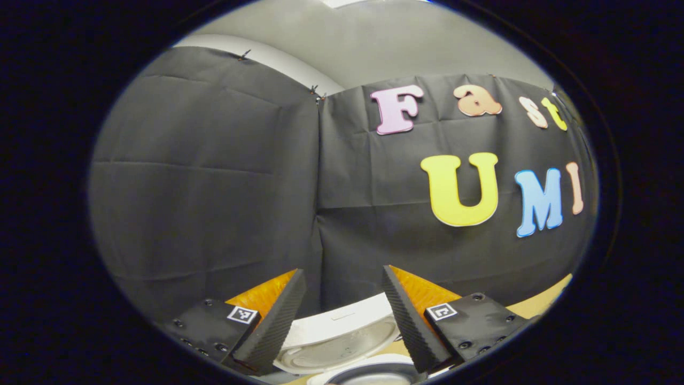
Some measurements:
Given pixel 478,220 and pixel 283,176, return the one closer to the camera.
That would be pixel 478,220.
How much further away from here is pixel 239,87 than pixel 210,202 (cm)?
About 9.0 cm.
How much more distant than pixel 220,192 is pixel 264,268 (cm)?
Depth difference is 7.6 cm.
How far away does pixel 352,274 sit from the point where this was shot (cm)?
Estimated at 69.4 cm.
Pixel 264,268 from pixel 239,87, distance (cm)?
It comes to 90.8 cm.
